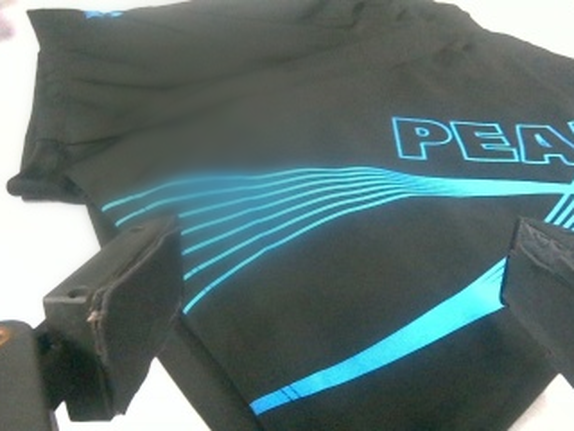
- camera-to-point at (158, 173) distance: 18.1 cm.
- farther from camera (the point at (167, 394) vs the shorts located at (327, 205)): The shorts located at (327, 205).
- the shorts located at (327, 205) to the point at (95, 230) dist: 10.7 cm.
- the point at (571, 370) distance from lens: 7.0 cm.
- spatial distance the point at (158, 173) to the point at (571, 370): 16.5 cm.
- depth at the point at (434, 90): 24.8 cm.
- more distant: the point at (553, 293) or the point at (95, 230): The point at (95, 230).
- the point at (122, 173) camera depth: 18.3 cm.
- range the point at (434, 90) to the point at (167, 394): 22.8 cm.
